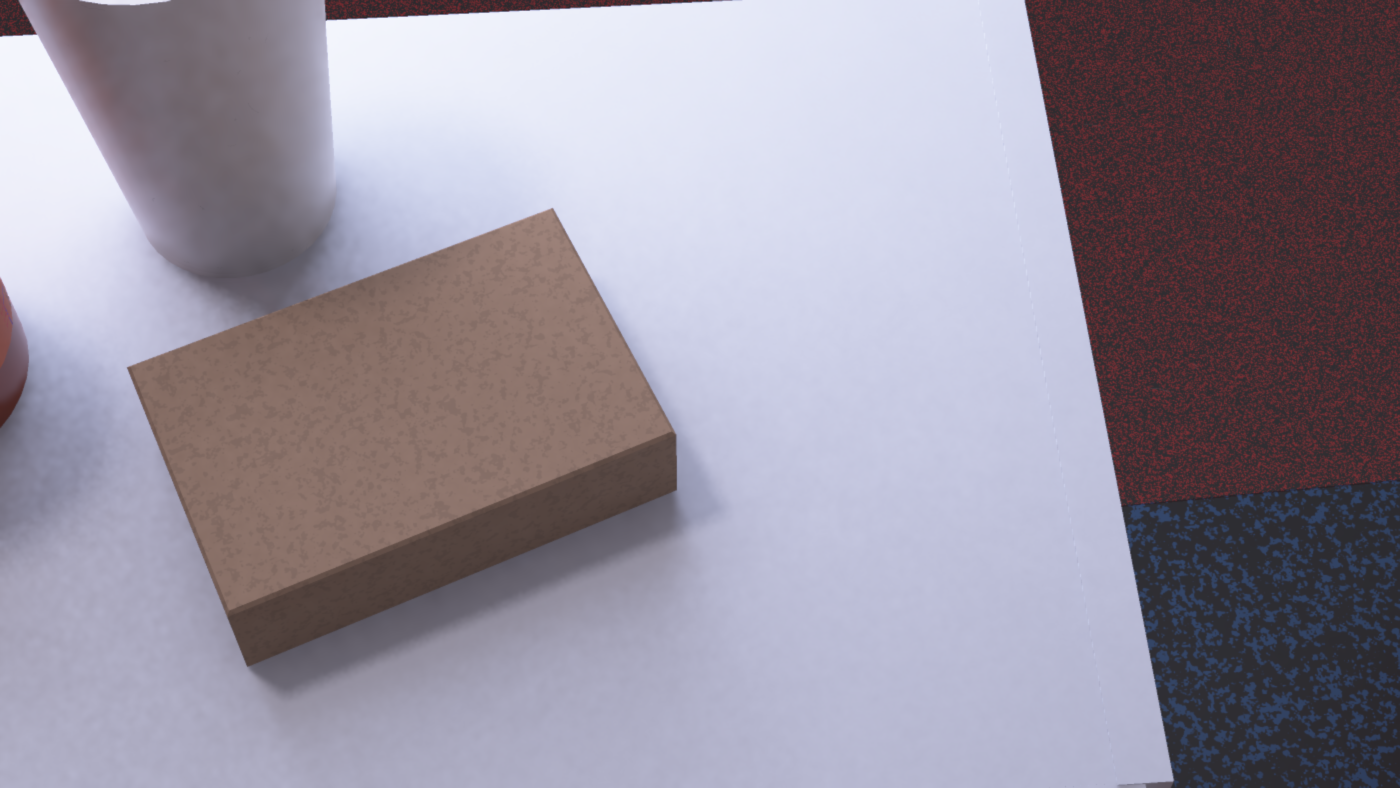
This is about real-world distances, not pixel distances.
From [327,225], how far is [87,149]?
2.54 inches

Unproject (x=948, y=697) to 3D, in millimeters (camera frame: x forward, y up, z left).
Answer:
(470, -64, -52)

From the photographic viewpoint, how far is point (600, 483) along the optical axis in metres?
0.476

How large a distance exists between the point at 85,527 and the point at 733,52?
197 mm

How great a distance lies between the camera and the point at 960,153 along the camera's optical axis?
0.545 meters

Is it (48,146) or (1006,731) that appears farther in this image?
(48,146)

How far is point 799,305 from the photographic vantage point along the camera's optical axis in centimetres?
52.2

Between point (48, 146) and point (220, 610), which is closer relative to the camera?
point (220, 610)

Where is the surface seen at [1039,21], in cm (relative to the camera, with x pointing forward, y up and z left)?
(237.8, 39.6, -36.1)

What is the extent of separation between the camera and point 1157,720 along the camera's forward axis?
1.532ft

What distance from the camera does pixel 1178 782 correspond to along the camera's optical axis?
3.756ft

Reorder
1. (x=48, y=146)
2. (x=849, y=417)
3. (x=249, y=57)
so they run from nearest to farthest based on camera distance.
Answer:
(x=249, y=57), (x=849, y=417), (x=48, y=146)

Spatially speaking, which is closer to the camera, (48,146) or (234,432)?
(234,432)

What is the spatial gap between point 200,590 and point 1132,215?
1.858 metres

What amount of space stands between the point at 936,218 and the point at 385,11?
1921 millimetres

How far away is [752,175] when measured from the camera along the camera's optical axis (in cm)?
54.1

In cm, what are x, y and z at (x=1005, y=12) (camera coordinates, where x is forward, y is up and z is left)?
(56.8, 9.7, -7.8)

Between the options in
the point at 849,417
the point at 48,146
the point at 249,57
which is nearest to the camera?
the point at 249,57

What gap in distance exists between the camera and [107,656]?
1.555 ft

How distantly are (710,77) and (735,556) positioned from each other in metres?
0.134

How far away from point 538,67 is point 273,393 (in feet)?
0.411

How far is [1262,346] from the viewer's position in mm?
2164

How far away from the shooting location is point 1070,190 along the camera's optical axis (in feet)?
7.417
